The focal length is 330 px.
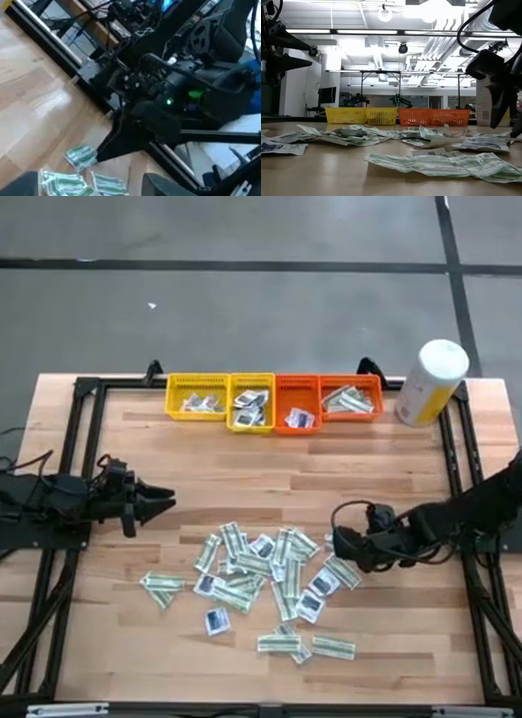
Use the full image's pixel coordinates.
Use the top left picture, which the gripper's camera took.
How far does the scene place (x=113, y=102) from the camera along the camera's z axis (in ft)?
2.434

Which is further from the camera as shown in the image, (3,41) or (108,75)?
(108,75)

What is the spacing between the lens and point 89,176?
466 mm

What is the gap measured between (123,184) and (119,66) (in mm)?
276

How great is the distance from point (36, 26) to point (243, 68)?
475 millimetres

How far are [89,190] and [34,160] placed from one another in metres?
0.087

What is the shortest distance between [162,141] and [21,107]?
8.03 inches

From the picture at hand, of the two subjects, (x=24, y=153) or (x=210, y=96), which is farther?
(x=210, y=96)

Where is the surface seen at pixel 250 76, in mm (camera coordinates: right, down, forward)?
(150, -25, 465)

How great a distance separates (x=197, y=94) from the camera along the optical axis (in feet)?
1.509

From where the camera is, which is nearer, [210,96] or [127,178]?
[210,96]

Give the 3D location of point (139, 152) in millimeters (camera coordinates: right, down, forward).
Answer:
(17, 118, 720)

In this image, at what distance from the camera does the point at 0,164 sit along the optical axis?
32.3cm

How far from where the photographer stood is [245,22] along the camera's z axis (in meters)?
0.557

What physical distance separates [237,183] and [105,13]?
1.374 metres

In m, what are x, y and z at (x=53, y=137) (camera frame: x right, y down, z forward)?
(-0.112, 0.057, 0.464)

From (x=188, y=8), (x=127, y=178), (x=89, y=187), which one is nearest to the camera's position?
(x=89, y=187)

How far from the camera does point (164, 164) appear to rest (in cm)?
76.9

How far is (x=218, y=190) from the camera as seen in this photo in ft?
2.590

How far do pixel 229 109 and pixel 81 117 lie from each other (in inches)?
10.41

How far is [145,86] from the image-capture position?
0.518 m

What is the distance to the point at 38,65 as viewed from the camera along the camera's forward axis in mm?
629

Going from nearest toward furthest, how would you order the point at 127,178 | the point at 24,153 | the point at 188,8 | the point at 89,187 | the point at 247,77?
the point at 24,153 → the point at 89,187 → the point at 247,77 → the point at 127,178 → the point at 188,8
